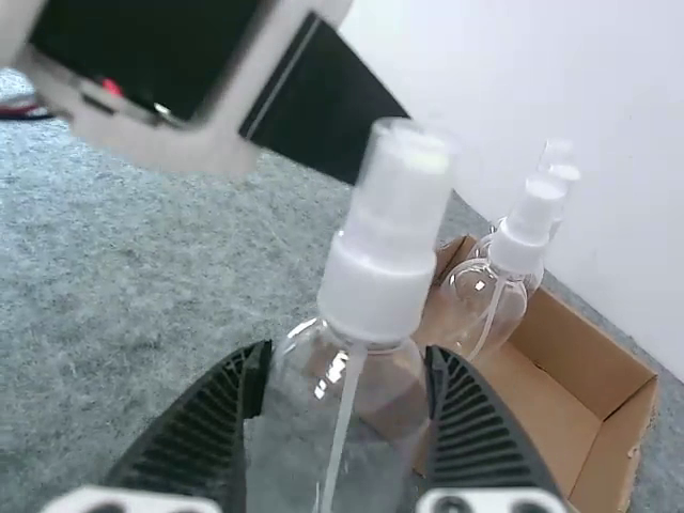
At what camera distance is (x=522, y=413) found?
34.6 cm

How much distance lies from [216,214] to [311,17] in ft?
1.074

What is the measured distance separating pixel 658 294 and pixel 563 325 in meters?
0.174

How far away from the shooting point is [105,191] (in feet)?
1.208

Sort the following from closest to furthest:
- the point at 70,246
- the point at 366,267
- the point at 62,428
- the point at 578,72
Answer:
the point at 366,267 < the point at 62,428 < the point at 70,246 < the point at 578,72

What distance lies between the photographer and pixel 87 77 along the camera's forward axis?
0.257ft

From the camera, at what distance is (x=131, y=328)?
0.283m

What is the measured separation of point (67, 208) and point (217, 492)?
1.049ft

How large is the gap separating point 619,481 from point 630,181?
32.6cm

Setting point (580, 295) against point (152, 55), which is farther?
point (580, 295)

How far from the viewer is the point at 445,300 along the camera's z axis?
281 mm

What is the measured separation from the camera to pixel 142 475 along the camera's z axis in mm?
79

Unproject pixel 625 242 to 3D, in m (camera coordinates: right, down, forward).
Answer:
(0.279, -0.016, 0.493)

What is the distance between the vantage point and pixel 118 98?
81 millimetres

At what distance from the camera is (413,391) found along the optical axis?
0.382 feet

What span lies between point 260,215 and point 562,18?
0.373 m

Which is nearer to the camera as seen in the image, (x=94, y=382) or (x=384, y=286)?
(x=384, y=286)

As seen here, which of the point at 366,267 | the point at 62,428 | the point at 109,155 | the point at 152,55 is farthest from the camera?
the point at 109,155

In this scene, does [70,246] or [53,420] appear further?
[70,246]

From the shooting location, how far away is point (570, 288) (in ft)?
1.792

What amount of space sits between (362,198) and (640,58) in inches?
18.69

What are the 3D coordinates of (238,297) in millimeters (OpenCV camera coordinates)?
(-79, 28, 335)

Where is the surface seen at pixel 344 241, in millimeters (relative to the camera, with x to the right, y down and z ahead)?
(-2, -4, 105)
